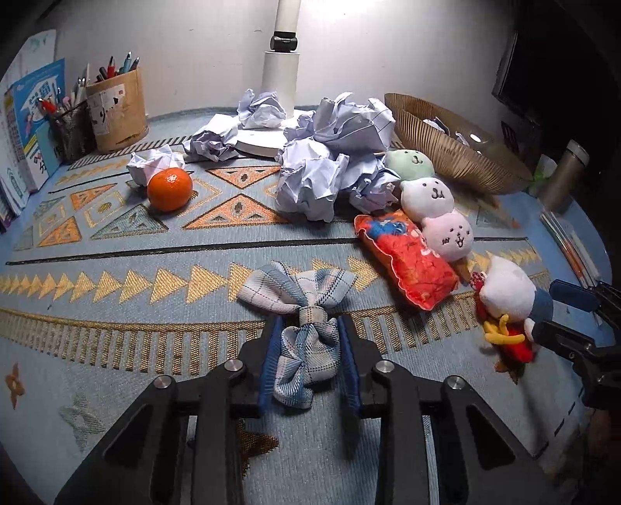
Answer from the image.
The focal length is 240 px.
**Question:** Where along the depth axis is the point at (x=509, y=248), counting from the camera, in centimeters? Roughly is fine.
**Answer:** approx. 21 cm

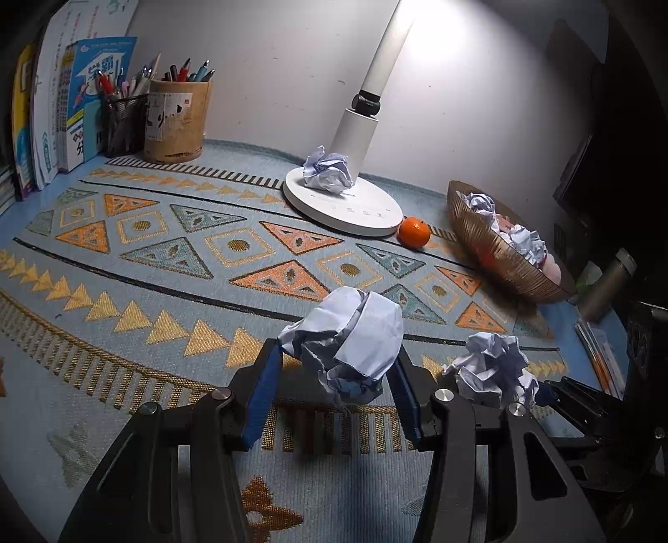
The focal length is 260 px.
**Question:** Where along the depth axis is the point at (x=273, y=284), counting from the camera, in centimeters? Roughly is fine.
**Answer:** approx. 19 cm

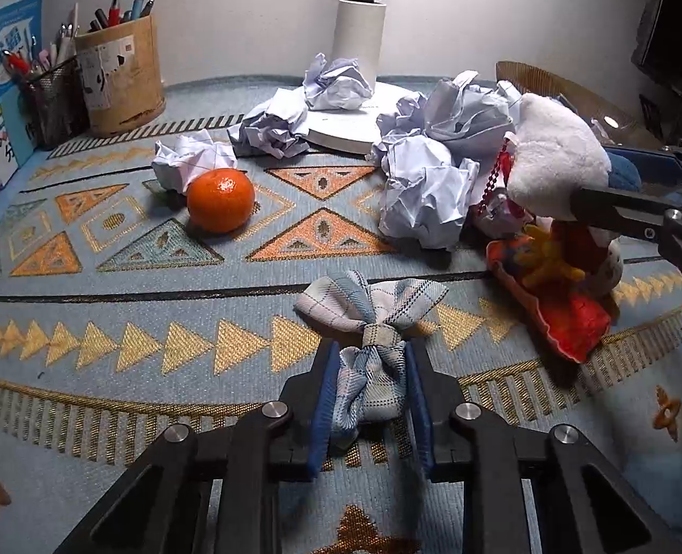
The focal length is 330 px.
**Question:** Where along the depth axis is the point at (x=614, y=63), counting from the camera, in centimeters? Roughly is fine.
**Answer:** approx. 30 cm

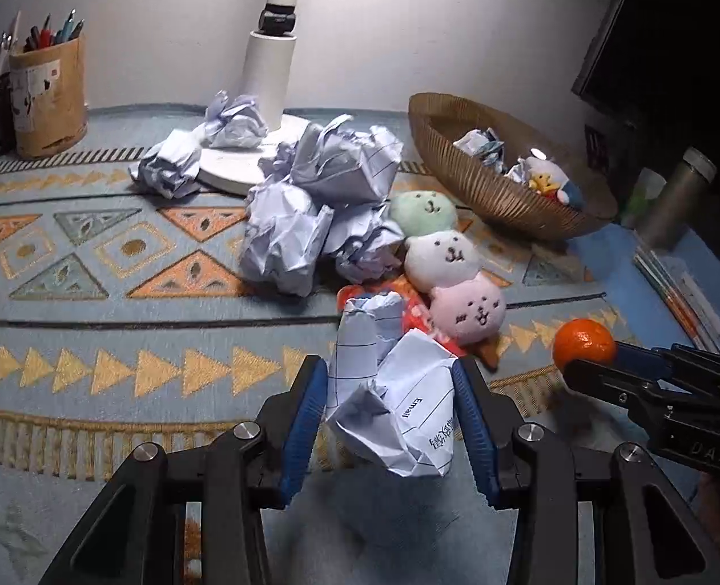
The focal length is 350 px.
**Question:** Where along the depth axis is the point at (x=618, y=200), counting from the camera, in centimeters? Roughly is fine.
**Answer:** approx. 45 cm

